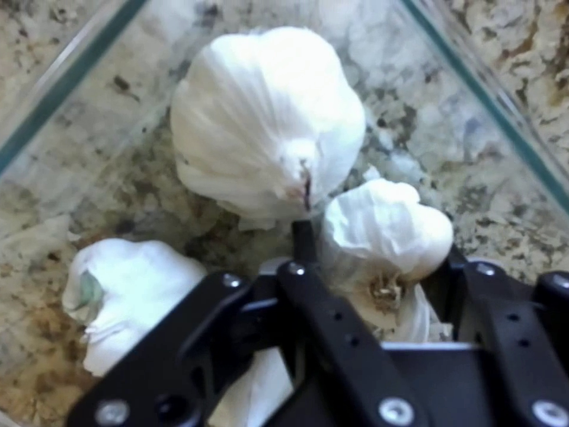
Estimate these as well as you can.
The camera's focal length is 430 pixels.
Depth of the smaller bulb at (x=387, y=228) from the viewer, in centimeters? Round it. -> 14 cm
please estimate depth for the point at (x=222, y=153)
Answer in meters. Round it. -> 0.13 m
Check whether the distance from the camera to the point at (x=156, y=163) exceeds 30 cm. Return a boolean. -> false
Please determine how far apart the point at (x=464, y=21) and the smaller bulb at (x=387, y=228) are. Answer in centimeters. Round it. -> 9 cm
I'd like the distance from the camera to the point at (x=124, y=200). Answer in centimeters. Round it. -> 17 cm
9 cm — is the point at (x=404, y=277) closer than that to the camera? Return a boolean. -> false
